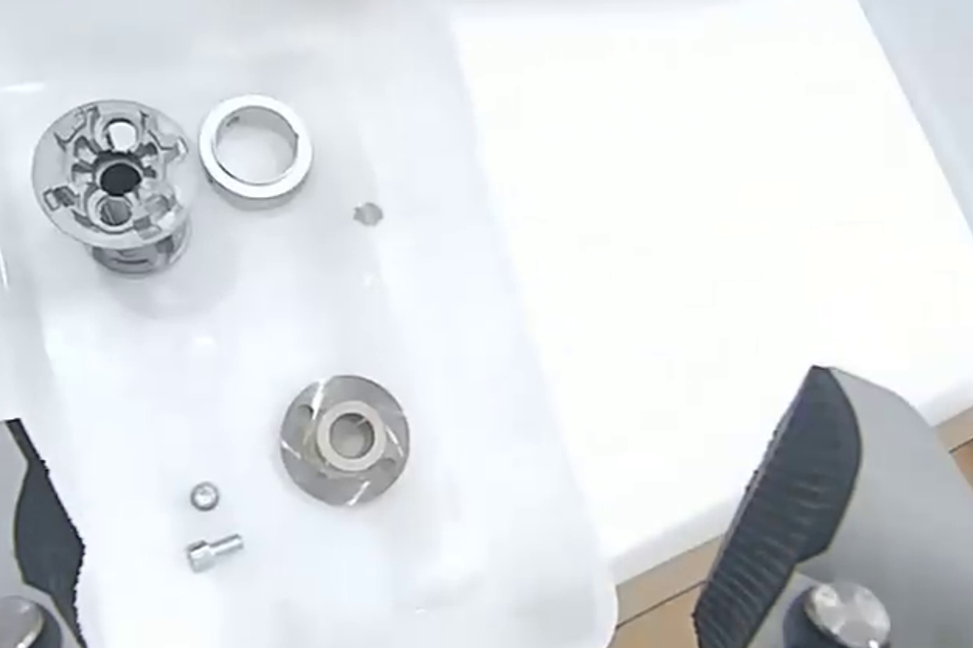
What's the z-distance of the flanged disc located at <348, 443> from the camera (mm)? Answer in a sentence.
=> Measured from the camera, the flanged disc located at <348, 443> is 321 mm away.
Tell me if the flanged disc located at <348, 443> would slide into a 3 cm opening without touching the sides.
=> No
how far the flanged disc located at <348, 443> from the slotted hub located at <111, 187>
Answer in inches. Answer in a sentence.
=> As the crow flies, the flanged disc located at <348, 443> to the slotted hub located at <111, 187> is 5.4 in.
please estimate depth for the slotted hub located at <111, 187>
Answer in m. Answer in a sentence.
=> Measured from the camera, the slotted hub located at <111, 187> is 0.277 m away.
